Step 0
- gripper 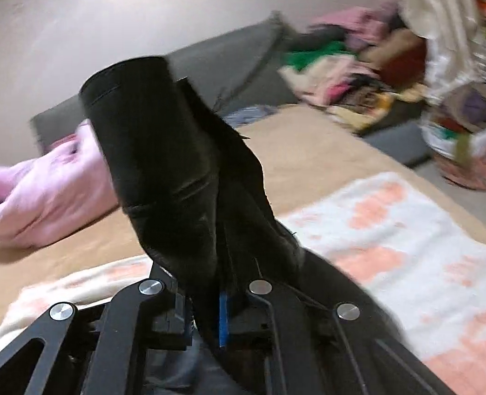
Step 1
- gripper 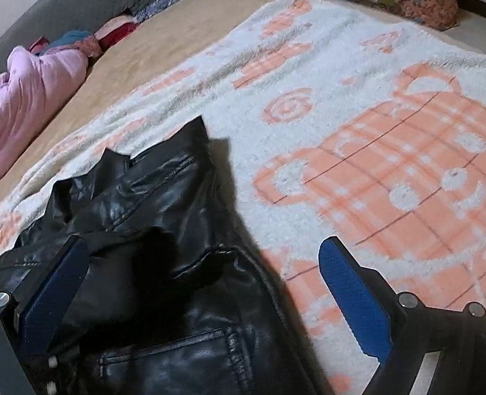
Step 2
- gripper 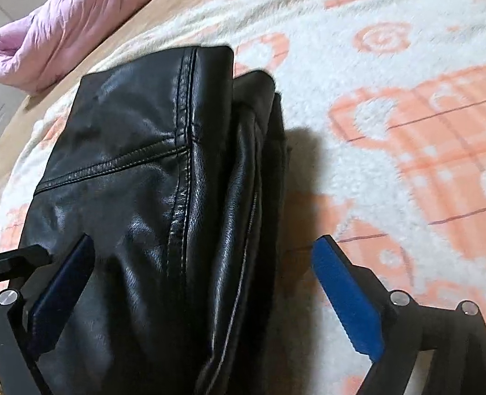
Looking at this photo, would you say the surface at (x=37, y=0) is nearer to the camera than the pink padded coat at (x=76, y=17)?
No
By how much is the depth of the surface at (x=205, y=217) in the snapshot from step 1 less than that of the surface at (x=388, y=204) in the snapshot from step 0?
29 cm
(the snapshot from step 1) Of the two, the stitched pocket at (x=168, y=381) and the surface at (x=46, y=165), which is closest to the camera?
The stitched pocket at (x=168, y=381)
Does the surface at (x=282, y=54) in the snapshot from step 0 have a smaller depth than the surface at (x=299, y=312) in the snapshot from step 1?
No
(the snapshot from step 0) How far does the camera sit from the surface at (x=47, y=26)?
About 166 cm
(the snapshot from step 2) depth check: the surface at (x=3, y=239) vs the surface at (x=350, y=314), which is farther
The surface at (x=3, y=239)
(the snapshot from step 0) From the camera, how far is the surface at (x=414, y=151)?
About 136 cm
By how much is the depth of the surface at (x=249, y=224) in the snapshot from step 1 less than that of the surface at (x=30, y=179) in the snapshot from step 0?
63 cm
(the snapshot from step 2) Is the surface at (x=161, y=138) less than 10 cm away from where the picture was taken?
No
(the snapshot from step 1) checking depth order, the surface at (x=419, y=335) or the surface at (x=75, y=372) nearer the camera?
The surface at (x=419, y=335)
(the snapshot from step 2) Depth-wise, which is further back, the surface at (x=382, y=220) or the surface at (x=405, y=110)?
The surface at (x=405, y=110)
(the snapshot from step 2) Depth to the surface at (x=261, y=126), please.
About 17 cm
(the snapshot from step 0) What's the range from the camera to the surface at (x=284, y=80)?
About 179 cm
